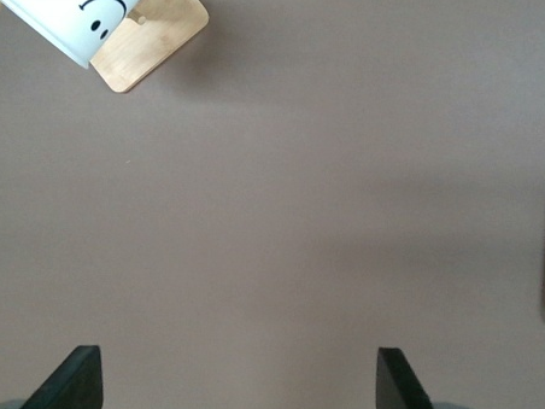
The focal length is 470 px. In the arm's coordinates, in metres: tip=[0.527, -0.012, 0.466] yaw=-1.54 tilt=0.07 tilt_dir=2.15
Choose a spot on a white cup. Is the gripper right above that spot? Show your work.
White cup: at (76, 4)
Going straight down, the gripper lands at: (282, 198)
Gap right in the image ≈ -0.134 m
Gap up in the image ≈ 0.179 m
Image right, in the arm's axes = (cos(yaw), sin(yaw)) = (cos(-1.54), sin(-1.54)) = (0.031, -1.000)
Image up, in the arm's axes = (-sin(yaw), cos(yaw)) = (1.000, 0.031)
Move = gap right * image right + gap up * image up = -0.134 * (0.031, -1.000) + 0.179 * (1.000, 0.031) = (0.175, 0.140) m
New position = tip + move = (0.527, -0.012) + (0.175, 0.140) = (0.702, 0.128) m
Distance to move = sqrt(0.175^2 + 0.140^2) = 0.224 m
Lined up (within 0.02 m)? 0.224 >= 0.02, so no
